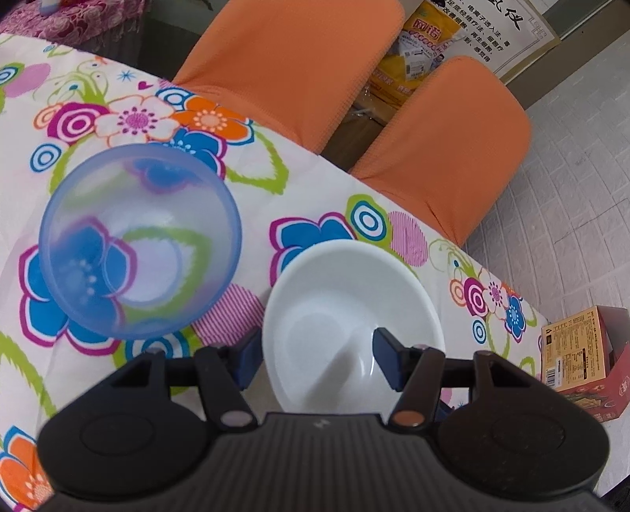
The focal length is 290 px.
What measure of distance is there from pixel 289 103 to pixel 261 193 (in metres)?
0.445

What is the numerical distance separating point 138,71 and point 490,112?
69.5 centimetres

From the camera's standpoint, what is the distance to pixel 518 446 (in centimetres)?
4.3

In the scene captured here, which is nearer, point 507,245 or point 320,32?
point 320,32

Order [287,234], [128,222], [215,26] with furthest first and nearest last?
[215,26] > [287,234] > [128,222]

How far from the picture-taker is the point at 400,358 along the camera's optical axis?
4.12 inches

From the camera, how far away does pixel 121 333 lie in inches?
3.83

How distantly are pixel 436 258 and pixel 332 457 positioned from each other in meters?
0.258

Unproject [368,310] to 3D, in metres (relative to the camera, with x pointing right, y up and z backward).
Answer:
(0.026, -0.029, -0.173)

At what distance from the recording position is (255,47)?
47.4 centimetres

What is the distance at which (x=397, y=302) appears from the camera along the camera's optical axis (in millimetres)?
166

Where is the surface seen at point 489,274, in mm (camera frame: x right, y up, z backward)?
(208, -16, -330)

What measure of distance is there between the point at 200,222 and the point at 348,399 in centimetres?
13.8

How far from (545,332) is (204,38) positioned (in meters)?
0.852

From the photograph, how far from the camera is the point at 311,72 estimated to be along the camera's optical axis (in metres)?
0.496

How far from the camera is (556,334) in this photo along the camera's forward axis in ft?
1.103

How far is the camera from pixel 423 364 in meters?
0.085

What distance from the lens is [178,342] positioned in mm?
136

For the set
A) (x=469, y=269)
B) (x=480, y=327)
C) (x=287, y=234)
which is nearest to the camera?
(x=287, y=234)

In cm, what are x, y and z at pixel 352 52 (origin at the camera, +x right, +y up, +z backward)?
(5.3, 40.4, -46.0)

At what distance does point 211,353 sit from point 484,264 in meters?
0.890

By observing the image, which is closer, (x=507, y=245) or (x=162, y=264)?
(x=162, y=264)

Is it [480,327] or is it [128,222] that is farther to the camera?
[480,327]
